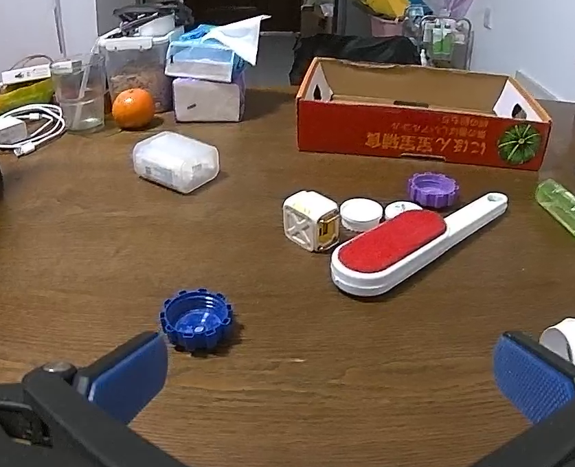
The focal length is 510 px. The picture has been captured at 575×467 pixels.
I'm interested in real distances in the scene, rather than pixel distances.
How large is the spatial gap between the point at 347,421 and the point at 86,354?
0.197 metres

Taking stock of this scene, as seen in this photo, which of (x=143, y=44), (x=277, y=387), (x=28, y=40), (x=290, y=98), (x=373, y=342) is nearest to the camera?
(x=277, y=387)

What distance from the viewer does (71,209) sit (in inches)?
21.16

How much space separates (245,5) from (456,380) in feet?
16.116

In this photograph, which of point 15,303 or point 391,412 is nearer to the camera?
point 391,412

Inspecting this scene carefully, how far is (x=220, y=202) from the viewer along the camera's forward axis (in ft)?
1.802

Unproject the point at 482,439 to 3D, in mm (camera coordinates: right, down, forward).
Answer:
(123, 135, 297)

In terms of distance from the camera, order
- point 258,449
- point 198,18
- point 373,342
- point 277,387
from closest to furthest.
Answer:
point 258,449
point 277,387
point 373,342
point 198,18

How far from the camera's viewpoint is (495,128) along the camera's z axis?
1.966ft

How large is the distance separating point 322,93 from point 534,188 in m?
0.353

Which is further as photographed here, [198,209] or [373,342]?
[198,209]

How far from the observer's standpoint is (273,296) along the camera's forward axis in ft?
1.386

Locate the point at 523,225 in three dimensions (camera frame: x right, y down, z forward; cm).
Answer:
(25.1, -0.7, 51.0)

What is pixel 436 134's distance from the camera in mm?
616

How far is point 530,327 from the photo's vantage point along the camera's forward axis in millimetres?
381

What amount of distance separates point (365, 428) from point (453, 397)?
6.7 centimetres

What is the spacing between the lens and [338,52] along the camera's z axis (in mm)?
1807

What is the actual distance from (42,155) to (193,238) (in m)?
0.325

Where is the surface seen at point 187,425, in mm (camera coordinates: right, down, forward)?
(-66, 124, 313)

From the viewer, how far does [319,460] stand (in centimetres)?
29.1

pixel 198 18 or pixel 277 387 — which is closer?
pixel 277 387

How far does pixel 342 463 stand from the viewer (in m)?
0.289

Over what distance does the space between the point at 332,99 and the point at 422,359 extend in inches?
22.30
